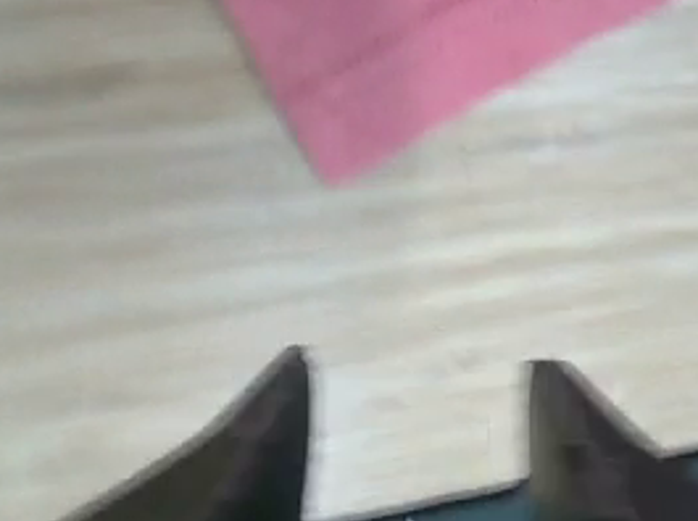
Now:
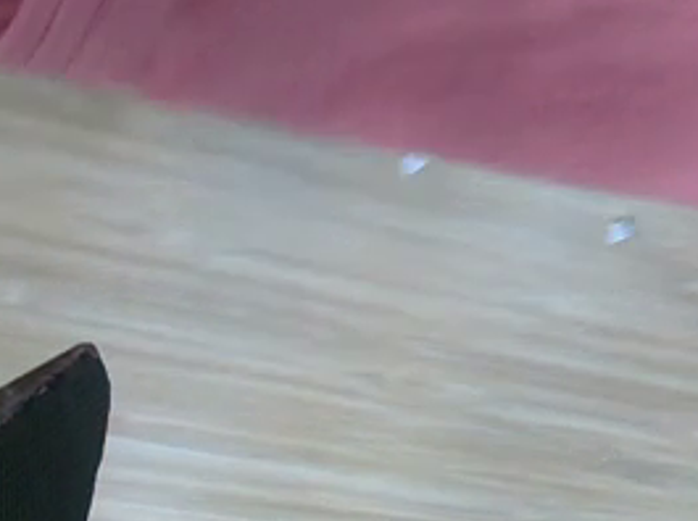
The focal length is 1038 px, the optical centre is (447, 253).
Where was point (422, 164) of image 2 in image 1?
out of view
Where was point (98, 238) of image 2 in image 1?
out of view
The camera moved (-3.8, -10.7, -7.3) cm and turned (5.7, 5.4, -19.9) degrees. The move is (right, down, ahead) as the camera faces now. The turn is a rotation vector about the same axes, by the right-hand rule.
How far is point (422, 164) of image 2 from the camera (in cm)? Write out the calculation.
In image 1: out of view, so can't triangulate
Estimated depth ≈ 20.2 cm
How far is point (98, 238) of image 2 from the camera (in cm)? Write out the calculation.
In image 1: out of view, so can't triangulate
Estimated depth ≈ 19.7 cm
